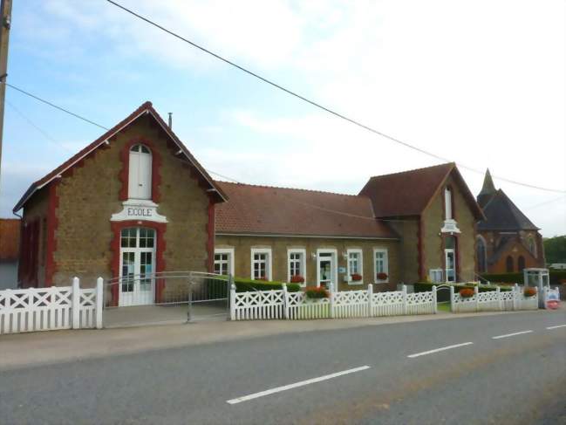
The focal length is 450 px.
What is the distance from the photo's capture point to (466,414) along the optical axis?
5.24 metres

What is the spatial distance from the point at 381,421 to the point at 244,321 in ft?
27.7

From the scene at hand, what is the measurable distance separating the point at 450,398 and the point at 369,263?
19.9m

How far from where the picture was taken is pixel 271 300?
45.9 ft

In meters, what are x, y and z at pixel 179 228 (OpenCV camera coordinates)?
(-3.81, 0.58, 16.59)

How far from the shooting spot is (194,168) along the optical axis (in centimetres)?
1711

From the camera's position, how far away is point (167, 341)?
31.9 feet

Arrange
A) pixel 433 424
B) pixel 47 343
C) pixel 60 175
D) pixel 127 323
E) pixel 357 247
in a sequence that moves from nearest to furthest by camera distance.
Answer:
1. pixel 433 424
2. pixel 47 343
3. pixel 127 323
4. pixel 60 175
5. pixel 357 247

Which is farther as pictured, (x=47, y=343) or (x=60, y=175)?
(x=60, y=175)

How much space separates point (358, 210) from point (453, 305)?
884cm

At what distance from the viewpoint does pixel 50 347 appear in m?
8.77

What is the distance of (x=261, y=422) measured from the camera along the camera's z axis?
488cm

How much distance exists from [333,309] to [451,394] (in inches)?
362

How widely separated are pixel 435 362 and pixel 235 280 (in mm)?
9423

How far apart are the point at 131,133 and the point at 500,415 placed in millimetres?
14126

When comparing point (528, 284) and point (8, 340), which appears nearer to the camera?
point (8, 340)

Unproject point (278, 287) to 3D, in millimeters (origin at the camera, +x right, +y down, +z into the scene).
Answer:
(-147, 2495, 15047)

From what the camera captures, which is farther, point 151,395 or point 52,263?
point 52,263

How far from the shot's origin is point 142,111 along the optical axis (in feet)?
51.7

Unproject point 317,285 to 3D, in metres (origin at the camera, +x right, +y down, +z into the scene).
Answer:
(1.77, 3.73, 23.02)

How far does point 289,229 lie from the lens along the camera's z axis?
2227cm

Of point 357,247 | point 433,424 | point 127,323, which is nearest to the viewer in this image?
point 433,424

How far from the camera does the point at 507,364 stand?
7.92 meters
